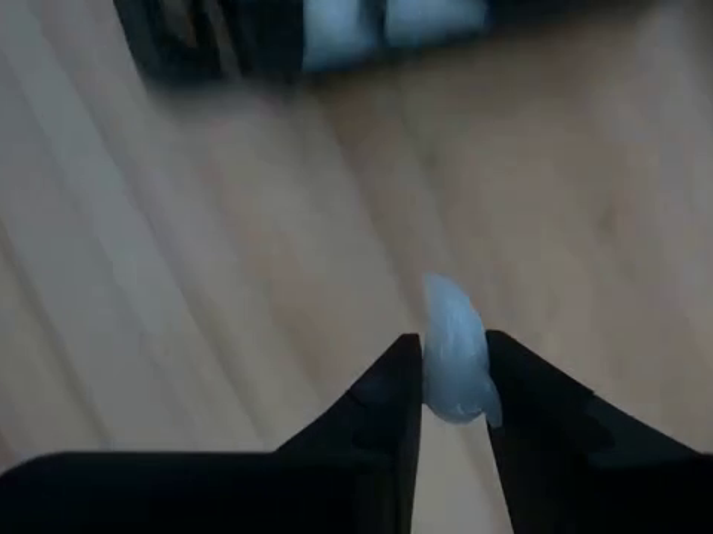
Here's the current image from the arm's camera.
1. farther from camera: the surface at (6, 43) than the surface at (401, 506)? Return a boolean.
True
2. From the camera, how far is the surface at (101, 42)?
Estimated at 13.6 centimeters.
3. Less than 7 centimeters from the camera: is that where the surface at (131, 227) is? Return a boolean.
False
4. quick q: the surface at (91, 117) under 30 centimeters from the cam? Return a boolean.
True
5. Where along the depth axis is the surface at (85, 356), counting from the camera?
The camera is 14.2 centimeters from the surface at (85, 356).
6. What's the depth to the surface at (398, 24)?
The surface at (398, 24) sits about 12.6 centimeters away.
